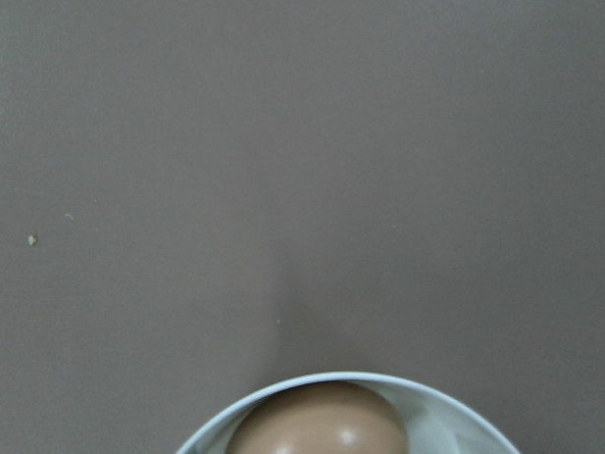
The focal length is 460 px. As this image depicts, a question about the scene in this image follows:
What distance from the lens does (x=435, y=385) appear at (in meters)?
0.17

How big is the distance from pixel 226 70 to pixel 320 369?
0.12 m

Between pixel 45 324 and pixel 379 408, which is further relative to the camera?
pixel 45 324

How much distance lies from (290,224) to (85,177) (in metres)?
0.08

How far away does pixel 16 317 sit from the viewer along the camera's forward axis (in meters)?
0.17

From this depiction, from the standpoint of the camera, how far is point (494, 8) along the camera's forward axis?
18.8 cm

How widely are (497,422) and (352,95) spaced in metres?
0.14

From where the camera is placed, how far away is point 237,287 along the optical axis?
17.7 centimetres

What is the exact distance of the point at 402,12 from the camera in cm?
18.8

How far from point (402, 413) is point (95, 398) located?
115mm

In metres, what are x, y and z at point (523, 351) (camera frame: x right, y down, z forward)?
(0.085, 0.048, 0.176)

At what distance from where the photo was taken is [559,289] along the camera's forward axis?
178 mm

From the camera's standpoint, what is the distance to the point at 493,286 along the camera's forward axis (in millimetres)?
178

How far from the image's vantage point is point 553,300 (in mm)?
178

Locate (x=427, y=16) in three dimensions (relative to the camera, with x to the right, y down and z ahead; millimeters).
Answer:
(51, -87, 188)

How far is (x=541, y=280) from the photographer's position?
0.586 ft

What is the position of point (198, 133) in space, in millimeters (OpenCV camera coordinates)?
(-42, -37, 182)

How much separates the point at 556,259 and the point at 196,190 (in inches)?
5.67

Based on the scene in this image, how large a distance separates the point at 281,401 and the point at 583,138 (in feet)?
0.51

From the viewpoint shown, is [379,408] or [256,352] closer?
[379,408]
